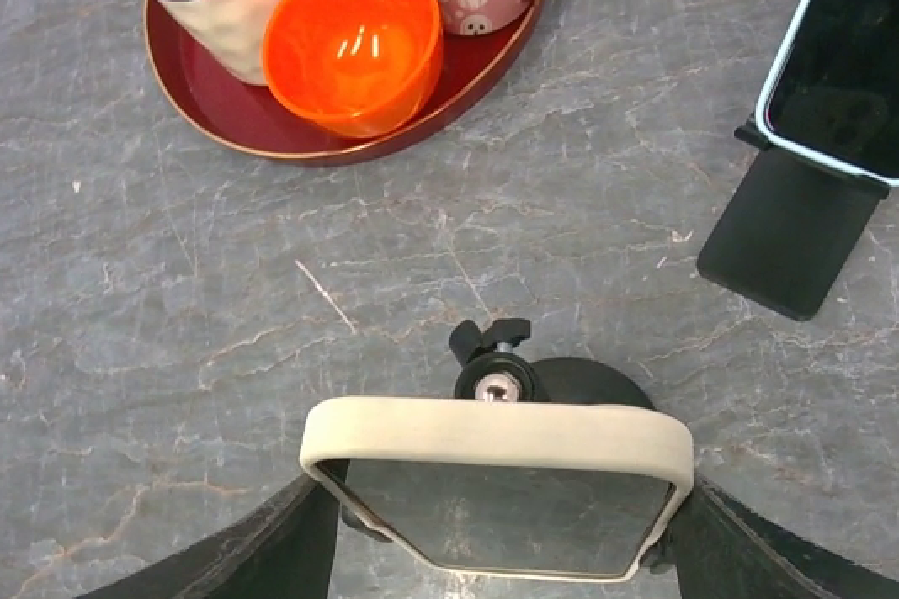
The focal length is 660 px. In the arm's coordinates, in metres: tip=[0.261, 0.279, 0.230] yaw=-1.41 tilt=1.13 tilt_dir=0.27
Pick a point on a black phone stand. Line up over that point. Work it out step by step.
Black phone stand: at (778, 248)
Going straight down, the gripper lands at: (507, 485)
Error right in the picture ≈ 0.102 m
Error up in the picture ≈ 0.150 m
Picture right, in the arm's axes = (cos(yaw), sin(yaw)) = (cos(-1.41), sin(-1.41)) = (0.160, -0.987)
Picture up, in the arm's axes = (-sin(yaw), cos(yaw)) = (0.987, 0.160)
Move = error right × picture right + error up × picture up = 0.102 × (0.160, -0.987) + 0.150 × (0.987, 0.160) = (0.164, -0.077) m
Goal = tip + move = (0.261, 0.279) + (0.164, -0.077) = (0.425, 0.202) m
Distance to move = √(0.164² + (-0.077)²) = 0.181 m
Already lined up (within 0.02 m)? 0.181 ≥ 0.02, so no
